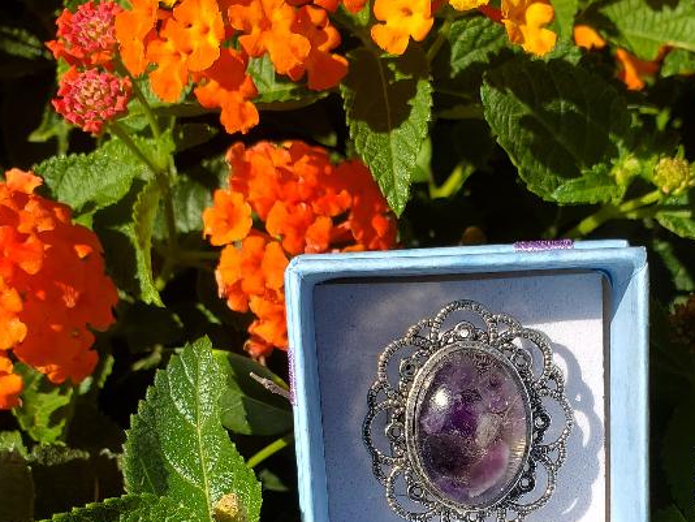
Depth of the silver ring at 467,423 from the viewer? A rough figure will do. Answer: Estimated at 25 centimeters.
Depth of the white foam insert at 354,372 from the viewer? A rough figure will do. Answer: Estimated at 25 centimeters.
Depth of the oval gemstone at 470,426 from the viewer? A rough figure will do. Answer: Estimated at 25 centimeters.
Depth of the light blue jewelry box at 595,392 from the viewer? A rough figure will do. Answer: Estimated at 25 centimeters.
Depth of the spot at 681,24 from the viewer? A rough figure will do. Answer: Estimated at 29 centimeters.
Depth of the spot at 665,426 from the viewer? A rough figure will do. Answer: Estimated at 29 centimeters.
